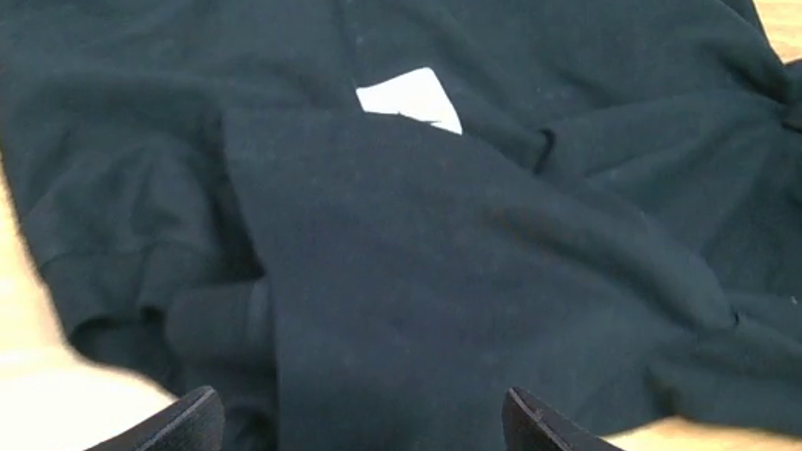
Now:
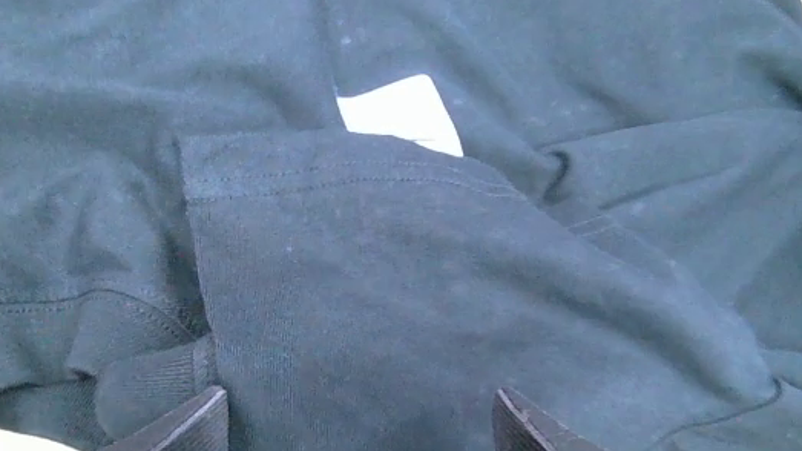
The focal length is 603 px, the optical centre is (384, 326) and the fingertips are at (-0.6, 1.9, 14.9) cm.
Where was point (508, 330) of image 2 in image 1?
[505, 271]
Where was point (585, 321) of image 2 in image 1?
[570, 264]
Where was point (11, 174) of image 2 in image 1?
[87, 149]
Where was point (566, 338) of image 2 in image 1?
[554, 277]
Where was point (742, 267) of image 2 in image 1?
[706, 223]
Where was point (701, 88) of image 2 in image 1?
[664, 73]
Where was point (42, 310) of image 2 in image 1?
[114, 261]
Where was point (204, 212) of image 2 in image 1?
[243, 172]
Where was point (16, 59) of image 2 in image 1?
[88, 55]
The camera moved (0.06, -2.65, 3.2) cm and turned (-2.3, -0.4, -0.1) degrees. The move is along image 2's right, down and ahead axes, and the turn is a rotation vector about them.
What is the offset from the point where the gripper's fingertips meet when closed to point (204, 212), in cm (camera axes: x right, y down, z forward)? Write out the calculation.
In image 1: (243, 172)
Lens distortion: small
Without the rotation = (243, 172) rotated by (2.3, 0.4, 0.1) degrees = (246, 146)
Parallax in y = 146 − 212 = -66 px
Pixels from centre = 146 − 326 = -180 px
Depth = (focal length × move down − pixels from centre × move ahead) ÷ parallax = (603 × (-2.65) − (-180) × 3.2) ÷ (-66) = (-1597.95 − (-576)) ÷ (-66) = -1021.95 ÷ (-66) = 15.5 cm
Right of the camera = (x − centre x) × depth ÷ focal length = (204 − 384) × 15.5 ÷ 603 = -4.6 cm
Down from the camera = (y − centre y) × depth ÷ focal length = (212 − 326) × 15.5 ÷ 603 = -2.9 cm
From the fingertips = (right, down, depth) − fingertips = (-4.6, -2.9, 15.5) − (-0.6, 1.9, 14.9) = (-4.0, -4.8, 0.6) cm
Between the fingers? no
